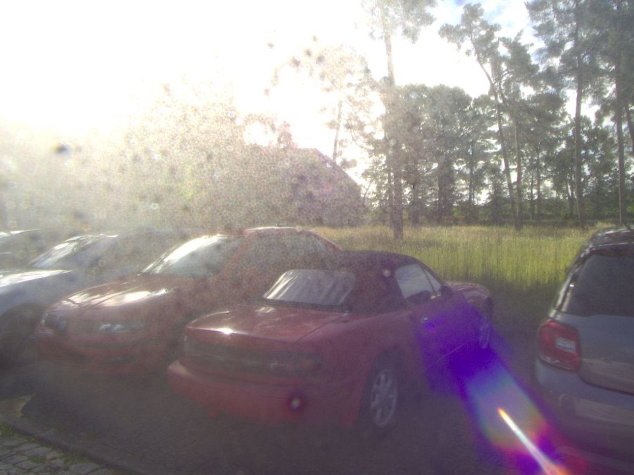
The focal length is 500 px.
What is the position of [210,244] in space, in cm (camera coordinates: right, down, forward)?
(-129, 8, 633)

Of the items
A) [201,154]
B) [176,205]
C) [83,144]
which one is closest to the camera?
[83,144]

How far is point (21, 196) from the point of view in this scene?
2343 inches

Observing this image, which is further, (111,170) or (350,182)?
(350,182)

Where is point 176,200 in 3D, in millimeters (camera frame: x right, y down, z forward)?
(-7734, -1990, 28688)

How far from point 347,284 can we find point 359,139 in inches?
2185

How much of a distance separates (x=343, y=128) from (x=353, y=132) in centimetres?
523

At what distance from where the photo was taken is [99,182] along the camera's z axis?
36.2 m

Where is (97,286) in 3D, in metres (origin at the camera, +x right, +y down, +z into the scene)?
(-2.31, 0.50, 5.60)

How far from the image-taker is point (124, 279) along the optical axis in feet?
18.8

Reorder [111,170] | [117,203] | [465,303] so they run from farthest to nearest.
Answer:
[117,203] > [111,170] > [465,303]

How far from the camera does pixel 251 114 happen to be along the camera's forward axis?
15.0 m

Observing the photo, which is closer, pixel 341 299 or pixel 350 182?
pixel 341 299

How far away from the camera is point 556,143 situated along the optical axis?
4841 centimetres

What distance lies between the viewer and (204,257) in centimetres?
722

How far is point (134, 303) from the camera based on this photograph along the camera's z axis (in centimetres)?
490

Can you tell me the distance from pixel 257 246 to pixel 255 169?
36.1ft

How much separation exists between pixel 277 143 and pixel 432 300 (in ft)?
39.5

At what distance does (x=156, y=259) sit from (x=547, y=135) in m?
53.6

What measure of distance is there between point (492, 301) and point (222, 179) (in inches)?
477

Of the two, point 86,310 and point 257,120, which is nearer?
point 86,310

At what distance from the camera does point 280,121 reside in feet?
51.5

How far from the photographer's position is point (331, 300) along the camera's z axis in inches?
200
